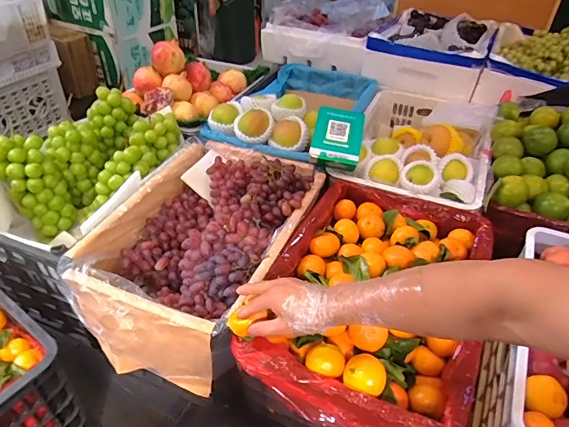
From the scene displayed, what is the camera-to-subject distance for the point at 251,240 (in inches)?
31.68

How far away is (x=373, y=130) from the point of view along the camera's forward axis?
1362 millimetres

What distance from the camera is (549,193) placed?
883 mm

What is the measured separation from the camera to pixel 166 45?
1.113m

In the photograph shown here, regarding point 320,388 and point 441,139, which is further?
point 441,139

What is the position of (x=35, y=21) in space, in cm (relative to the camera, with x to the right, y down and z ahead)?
(-83.2, -64.1, 141.0)

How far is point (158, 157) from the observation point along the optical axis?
1013mm

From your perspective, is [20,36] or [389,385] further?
[20,36]

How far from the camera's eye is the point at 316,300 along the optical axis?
0.564 m

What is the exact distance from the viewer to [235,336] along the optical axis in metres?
0.632

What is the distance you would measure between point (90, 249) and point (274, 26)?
1.002 meters

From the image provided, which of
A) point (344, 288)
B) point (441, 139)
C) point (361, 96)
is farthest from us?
point (361, 96)

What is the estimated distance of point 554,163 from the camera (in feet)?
3.145

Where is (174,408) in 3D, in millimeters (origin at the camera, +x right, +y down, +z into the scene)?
(-216, 382, 825)

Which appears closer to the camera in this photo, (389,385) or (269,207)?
(389,385)

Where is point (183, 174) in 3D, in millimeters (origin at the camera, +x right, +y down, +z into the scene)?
(-227, -88, 949)

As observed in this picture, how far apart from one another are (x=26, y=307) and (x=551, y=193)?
1177 mm

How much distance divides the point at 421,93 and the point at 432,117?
0.174 m

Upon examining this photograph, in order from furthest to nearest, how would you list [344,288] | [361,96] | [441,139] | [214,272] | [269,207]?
[361,96] → [441,139] → [269,207] → [214,272] → [344,288]

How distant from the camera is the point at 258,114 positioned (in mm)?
1010

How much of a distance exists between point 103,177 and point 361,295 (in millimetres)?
653

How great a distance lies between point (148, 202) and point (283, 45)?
2.708ft

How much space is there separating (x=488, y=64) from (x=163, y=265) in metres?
1.021
